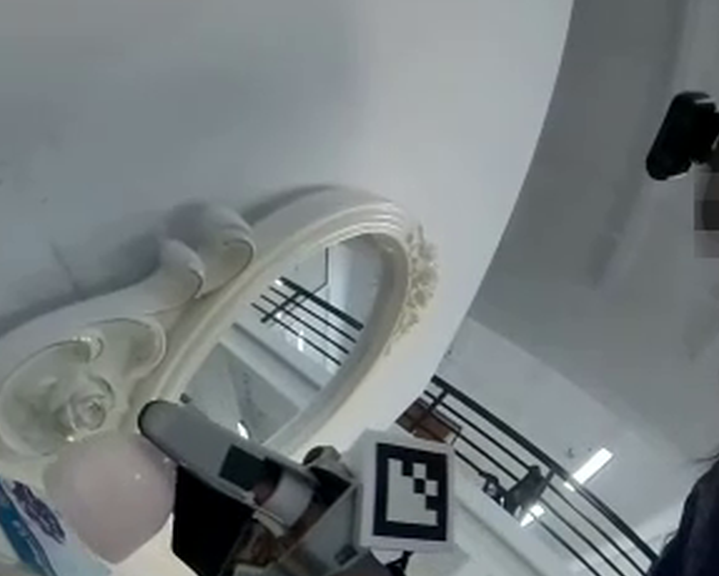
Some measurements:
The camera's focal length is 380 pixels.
Input: Point [474, 214] is how far from the camera? I need it in cm.
Output: roughly 113.7 centimetres
Input: is point [191, 128] more distant from the lens than point [449, 206]
Output: no
Input: camera to point [98, 547] longer than camera to point [101, 326]?
Output: no
Input: What's the z-distance of point [78, 126] from the camera? I need it in cm.
Output: roughly 25.7 centimetres
Input: How far away from the viewer does point [41, 256] sit? I need it in cm.
Output: roughly 25.3 centimetres
Input: Please estimate how far point [98, 547] lies from point [191, 128]. I need it in cm.
Output: roughly 36.8 centimetres
